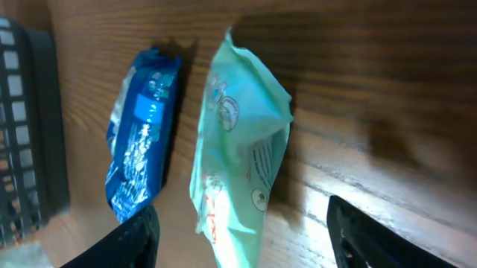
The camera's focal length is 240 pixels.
### Which gripper side, left or right, should face away from the blue packet at (138, 132) for a sideways push, as the camera sees it?
Right

### If a strip of tape covers one side edge of the picture far enough to hide the blue packet at (138, 132) but not the teal packet at (246, 115), which edge is it on: right or left?
Left

### Would the teal packet at (246, 115) need a longer hook than the blue packet at (138, 132) to pull it in to the camera?
No

### Starting at the camera, which would the arm touch after the shorter straight move, the teal packet at (246, 115) or the blue packet at (138, 132)?
The teal packet

